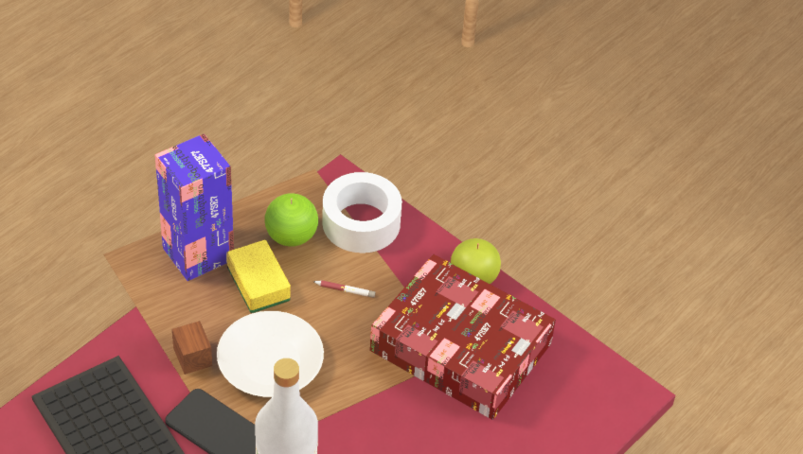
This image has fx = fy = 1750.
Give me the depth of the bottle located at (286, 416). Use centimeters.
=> It's about 207 cm away.
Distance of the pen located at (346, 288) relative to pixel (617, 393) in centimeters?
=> 41 cm or so.
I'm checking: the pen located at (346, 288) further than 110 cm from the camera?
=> Yes.
